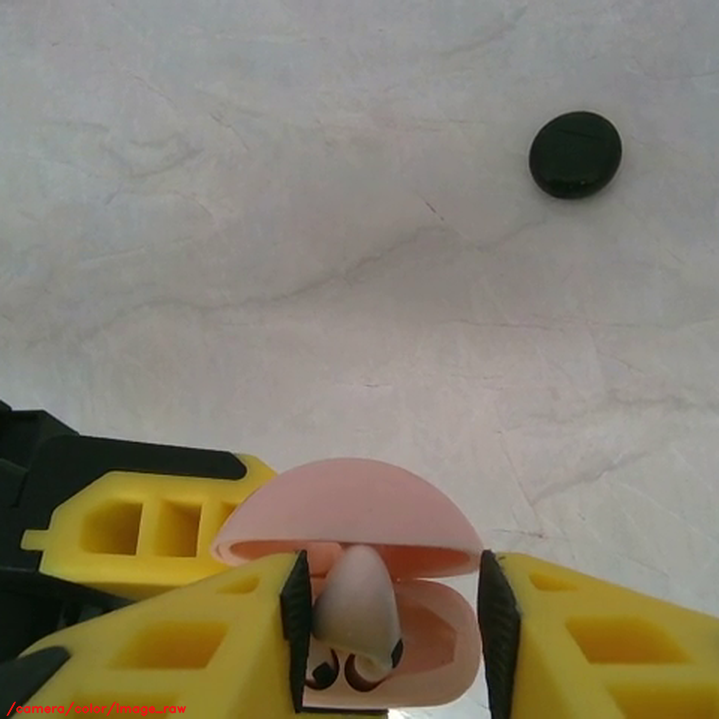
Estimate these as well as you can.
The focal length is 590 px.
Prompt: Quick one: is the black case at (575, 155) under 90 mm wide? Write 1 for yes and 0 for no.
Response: 1

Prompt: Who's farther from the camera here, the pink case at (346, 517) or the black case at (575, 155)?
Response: black case

